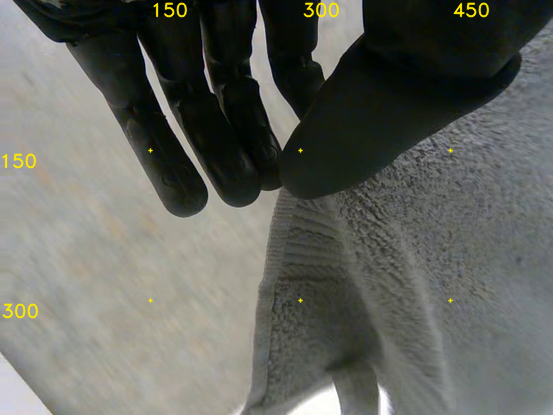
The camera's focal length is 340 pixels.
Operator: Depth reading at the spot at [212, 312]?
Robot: 26.6 inches.
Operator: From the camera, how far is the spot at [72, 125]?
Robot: Maybe 23.9 inches.
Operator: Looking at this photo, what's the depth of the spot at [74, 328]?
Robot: The spot at [74, 328] sits about 24.0 inches away.
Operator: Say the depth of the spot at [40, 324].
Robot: About 23.4 inches.
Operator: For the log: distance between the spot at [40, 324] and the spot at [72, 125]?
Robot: About 14.1 inches.
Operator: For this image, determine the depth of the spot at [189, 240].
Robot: The camera is 26.3 inches from the spot at [189, 240].
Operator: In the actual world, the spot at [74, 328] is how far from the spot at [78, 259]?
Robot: approx 4.9 inches
